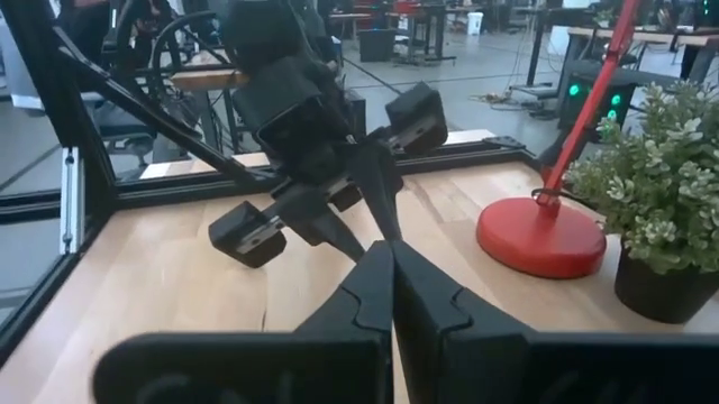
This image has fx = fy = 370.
Q1. Can you see whether the point at (127, 164) or the point at (169, 271) is farther from the camera?
A1. point at (127, 164)

Q2. Can you see whether the point at (651, 45) or the point at (413, 346) is farther from the camera?
A2. point at (651, 45)

Q3. Can you see whether the point at (156, 173) or the point at (611, 61) is farther from the camera?
A3. point at (156, 173)

Q4. The point at (524, 284) is how far from the camera (inches)? No need to be exact. Number only.
A4. 16

Q5. How far are the point at (413, 346) and the point at (524, 284) from each other (inches)? No need to be exact. Number only.
A5. 14

